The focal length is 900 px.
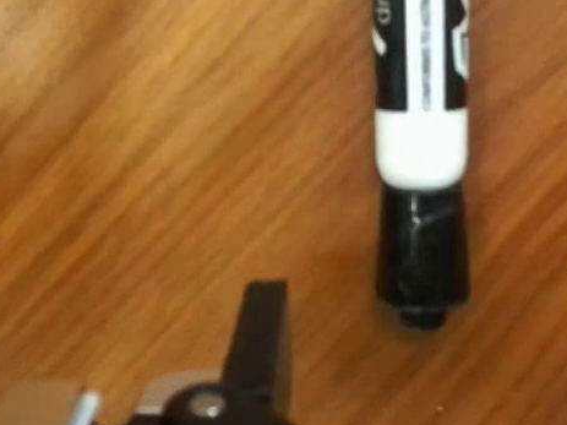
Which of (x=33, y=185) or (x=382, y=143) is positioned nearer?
(x=382, y=143)

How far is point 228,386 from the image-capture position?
0.12 meters

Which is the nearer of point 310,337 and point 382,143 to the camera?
point 382,143

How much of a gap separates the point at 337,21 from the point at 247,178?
3.7 cm

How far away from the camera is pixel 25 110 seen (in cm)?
18.9

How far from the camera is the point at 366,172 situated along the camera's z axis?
0.18 metres

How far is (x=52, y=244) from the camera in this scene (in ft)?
0.64

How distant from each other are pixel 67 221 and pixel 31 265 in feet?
0.04

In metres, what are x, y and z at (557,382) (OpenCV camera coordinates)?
(0.060, 0.037, 0.191)

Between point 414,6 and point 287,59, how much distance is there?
3.1cm

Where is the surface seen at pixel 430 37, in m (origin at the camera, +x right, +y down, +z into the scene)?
(0.027, -0.032, 0.161)

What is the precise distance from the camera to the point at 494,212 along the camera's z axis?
184 millimetres

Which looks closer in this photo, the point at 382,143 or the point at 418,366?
the point at 382,143

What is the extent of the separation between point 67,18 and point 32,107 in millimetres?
19

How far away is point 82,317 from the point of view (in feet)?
0.65

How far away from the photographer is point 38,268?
0.20m

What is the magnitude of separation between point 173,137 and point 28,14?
37mm

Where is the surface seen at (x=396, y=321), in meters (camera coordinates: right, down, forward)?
(0.024, 0.023, 0.192)

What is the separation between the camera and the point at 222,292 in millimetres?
194

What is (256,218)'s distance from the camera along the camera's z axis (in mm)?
189

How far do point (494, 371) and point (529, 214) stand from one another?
3.6 cm
